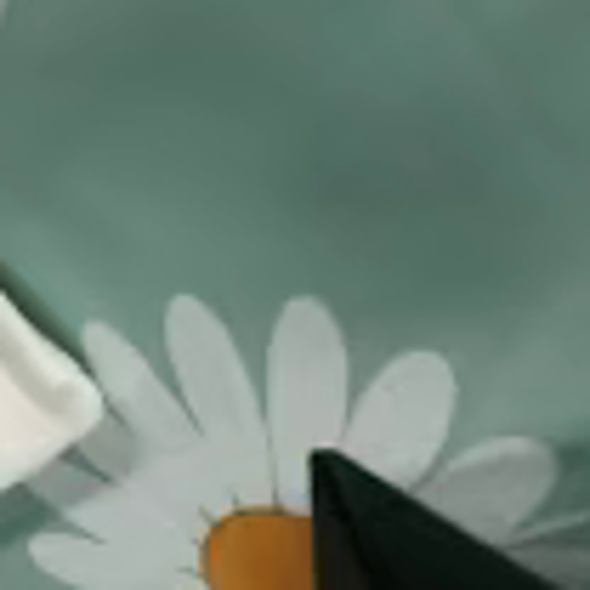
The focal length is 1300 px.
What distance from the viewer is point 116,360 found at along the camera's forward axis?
0.247 meters

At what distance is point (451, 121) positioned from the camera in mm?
195

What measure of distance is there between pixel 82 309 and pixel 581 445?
0.093 m

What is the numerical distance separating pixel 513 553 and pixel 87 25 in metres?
0.115

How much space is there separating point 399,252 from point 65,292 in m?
0.070

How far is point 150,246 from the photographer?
23.1 cm

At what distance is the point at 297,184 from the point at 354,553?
0.212 feet

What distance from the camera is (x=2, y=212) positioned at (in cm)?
24.2

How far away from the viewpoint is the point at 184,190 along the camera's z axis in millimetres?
221

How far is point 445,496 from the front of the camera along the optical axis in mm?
230

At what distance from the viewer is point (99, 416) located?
0.253 metres

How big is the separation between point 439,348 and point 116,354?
0.213 ft

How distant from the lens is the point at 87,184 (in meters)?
0.230

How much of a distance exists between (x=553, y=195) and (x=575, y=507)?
55 mm

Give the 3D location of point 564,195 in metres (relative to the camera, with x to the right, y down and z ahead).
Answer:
(0.039, -0.014, 0.194)

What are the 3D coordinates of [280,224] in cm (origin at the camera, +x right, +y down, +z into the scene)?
(-0.2, -1.2, 21.6)

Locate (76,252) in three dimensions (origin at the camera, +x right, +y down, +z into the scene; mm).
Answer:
(-40, -8, 238)

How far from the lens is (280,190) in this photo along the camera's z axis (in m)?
0.213
